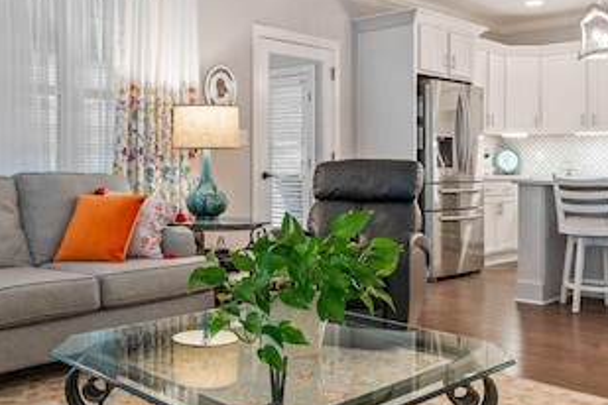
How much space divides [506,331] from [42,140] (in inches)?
117

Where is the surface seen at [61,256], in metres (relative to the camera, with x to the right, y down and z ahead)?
(-1.25, 0.28, 3.51)

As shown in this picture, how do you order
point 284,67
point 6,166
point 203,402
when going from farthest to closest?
point 284,67, point 6,166, point 203,402

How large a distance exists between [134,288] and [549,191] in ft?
10.7

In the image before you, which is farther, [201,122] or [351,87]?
[351,87]

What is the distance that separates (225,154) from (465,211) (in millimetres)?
2567

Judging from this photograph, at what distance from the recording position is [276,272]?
1.79m

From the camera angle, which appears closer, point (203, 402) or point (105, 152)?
point (203, 402)

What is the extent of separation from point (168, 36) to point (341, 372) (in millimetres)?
3365

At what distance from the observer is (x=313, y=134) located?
6165mm

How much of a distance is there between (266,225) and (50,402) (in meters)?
2.10

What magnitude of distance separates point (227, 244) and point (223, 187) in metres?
0.44

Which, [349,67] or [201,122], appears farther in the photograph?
[349,67]

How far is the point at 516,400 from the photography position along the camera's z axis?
3.01 meters

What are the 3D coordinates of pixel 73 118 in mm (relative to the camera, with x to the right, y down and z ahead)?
(-1398, -508, 4126)

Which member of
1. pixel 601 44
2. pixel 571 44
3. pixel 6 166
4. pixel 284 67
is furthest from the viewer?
pixel 571 44

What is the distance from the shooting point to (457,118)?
6571mm

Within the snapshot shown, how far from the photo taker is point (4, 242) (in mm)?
3408

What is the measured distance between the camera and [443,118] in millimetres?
6399

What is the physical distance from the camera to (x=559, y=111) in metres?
7.64

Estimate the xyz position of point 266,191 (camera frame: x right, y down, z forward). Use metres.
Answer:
(-0.31, -0.09, 5.63)

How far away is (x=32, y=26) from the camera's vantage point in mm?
3915

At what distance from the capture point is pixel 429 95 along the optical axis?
246 inches
